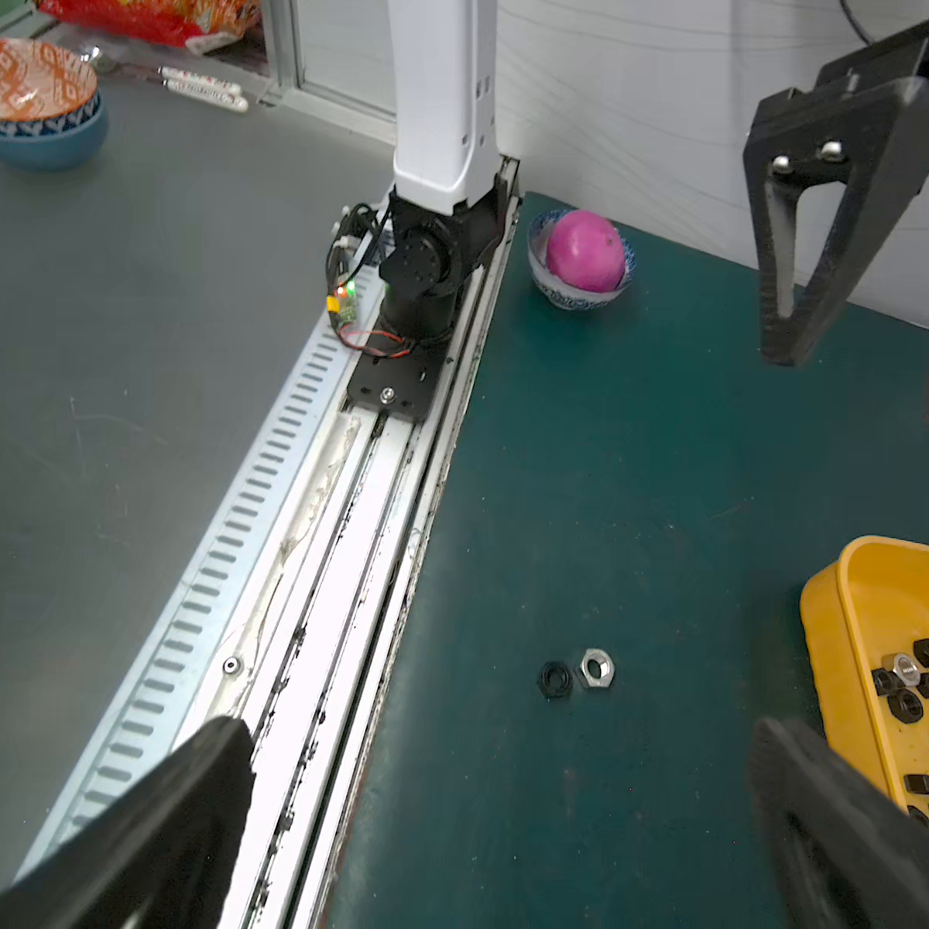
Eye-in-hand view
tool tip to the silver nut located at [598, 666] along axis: 22.2 cm.
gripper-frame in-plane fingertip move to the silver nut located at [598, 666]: 7.6 cm to the right, then 21.9 cm down.
